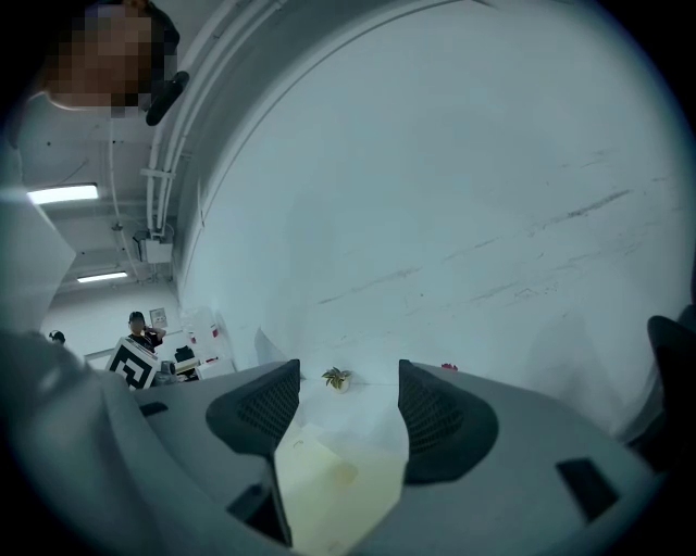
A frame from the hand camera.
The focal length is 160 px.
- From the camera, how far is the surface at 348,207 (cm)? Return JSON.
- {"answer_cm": 45.2}
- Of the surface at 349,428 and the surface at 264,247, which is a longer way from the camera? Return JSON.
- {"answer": "surface at 264,247"}
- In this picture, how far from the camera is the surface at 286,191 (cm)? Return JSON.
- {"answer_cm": 58.3}
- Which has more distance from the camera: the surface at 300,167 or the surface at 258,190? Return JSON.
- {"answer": "surface at 258,190"}
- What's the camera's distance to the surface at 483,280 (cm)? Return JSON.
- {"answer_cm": 29.8}
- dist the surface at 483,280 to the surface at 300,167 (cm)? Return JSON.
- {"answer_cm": 67.4}
